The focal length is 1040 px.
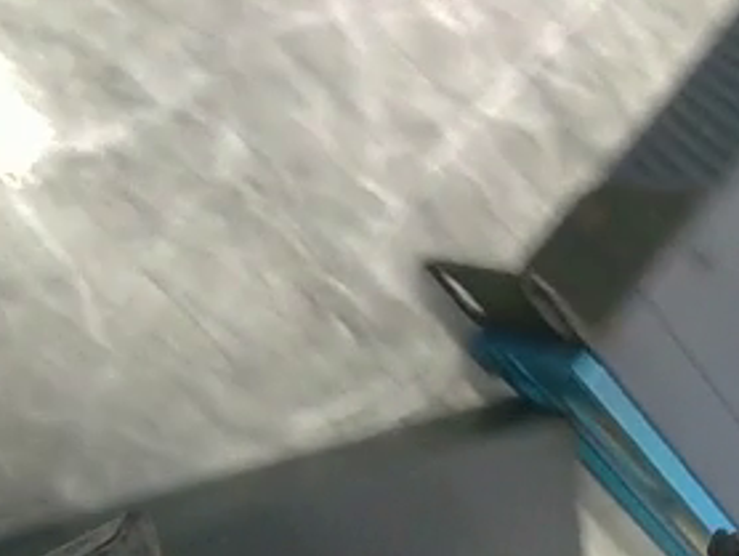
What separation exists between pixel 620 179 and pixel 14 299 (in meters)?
0.128

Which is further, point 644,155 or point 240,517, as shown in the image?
point 644,155

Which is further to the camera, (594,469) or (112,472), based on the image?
(594,469)

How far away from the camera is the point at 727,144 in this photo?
0.696 feet

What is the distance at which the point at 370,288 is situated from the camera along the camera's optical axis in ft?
0.718

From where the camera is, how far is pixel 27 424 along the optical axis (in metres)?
0.191

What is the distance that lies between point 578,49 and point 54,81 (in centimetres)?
11.2

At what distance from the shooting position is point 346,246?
216 millimetres

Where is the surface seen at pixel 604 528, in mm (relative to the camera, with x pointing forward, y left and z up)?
(252, -59, -62)

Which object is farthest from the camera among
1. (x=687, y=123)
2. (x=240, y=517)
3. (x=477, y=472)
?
(x=687, y=123)

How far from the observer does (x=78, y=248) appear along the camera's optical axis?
0.632 feet

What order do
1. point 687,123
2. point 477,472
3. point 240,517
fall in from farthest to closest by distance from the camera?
point 687,123
point 477,472
point 240,517

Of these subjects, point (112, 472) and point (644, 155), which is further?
point (644, 155)

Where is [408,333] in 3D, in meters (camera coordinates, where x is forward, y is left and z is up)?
(0.223, -0.008, -0.012)

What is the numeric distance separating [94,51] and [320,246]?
0.054 meters

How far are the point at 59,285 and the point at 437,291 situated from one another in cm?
7.7

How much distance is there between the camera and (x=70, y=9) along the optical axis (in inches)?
7.48

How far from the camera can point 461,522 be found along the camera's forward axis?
20.3 cm

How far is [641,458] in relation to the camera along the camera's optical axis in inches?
8.06

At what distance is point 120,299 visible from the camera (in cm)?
19.6

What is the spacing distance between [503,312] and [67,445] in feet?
0.285

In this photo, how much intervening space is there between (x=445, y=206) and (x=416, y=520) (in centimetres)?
6.8

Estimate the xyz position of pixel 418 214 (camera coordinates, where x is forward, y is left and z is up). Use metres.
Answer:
(0.222, -0.011, 0.013)
